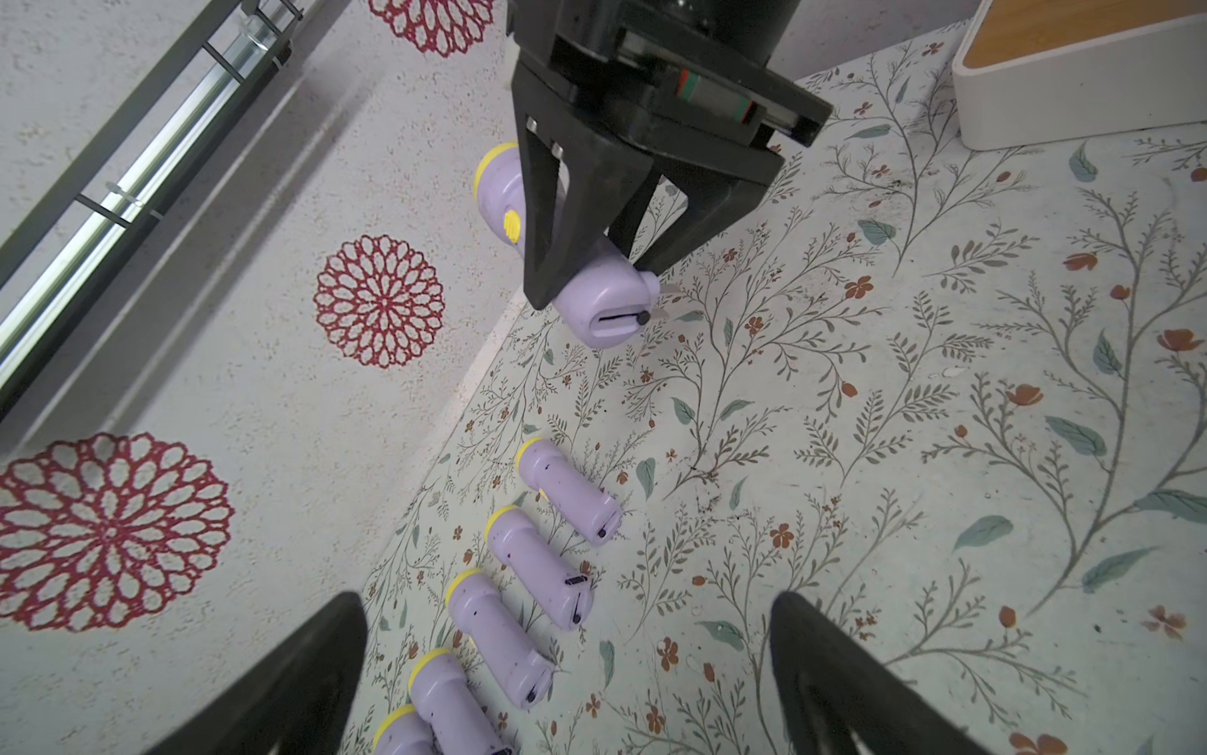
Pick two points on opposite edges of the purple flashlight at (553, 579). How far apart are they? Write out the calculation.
Real size ≈ 12.1 cm
Endpoints: (495, 512), (585, 617)
Apparent size = √((585 - 495)² + (617 - 512)²) = 138 px
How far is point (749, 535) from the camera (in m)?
0.283
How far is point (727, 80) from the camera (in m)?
0.106
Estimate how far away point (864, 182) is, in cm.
34.8
